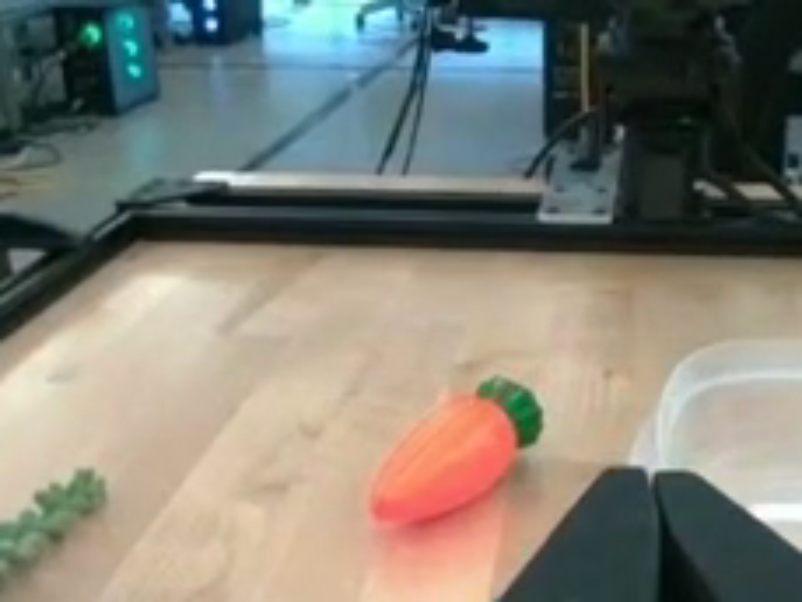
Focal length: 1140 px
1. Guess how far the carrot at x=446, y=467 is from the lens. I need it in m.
0.448 meters
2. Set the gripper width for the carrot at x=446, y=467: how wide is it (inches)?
1.6 inches
